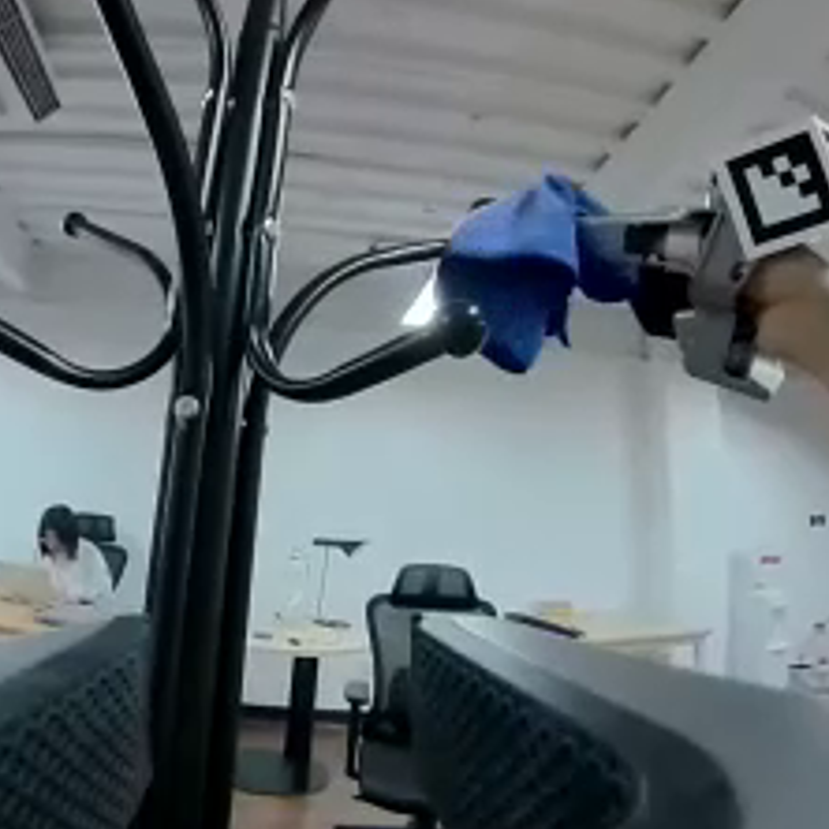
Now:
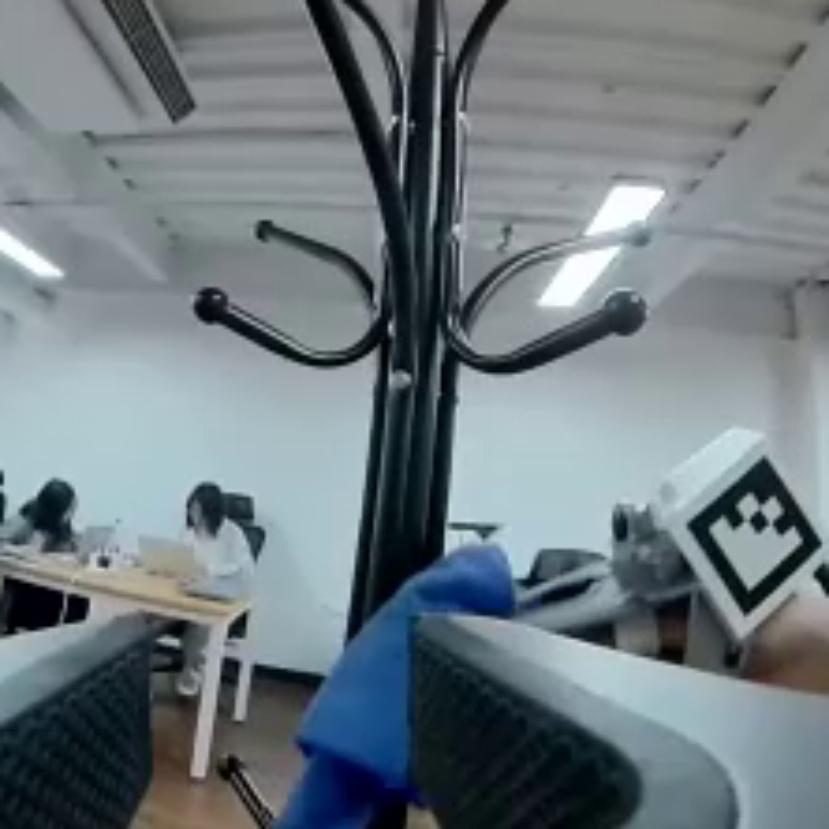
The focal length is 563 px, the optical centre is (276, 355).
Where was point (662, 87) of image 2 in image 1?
[528, 118]
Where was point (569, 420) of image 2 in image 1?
[436, 437]
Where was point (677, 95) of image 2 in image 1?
[542, 126]
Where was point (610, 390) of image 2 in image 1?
[468, 410]
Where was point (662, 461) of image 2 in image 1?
[526, 481]
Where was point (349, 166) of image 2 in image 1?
hidden
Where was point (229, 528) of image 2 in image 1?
[88, 550]
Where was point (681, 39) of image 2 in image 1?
[549, 71]
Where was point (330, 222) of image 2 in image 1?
hidden
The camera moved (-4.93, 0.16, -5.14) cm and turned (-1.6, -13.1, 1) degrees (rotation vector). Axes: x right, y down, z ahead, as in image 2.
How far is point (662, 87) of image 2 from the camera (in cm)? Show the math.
Same point in image 1: (528, 118)
Lens distortion: too large to triangulate
Depth ~ 187.8 cm
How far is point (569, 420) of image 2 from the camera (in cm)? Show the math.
Same point in image 1: (436, 437)
Lens distortion: too large to triangulate
Depth ~ 325.6 cm
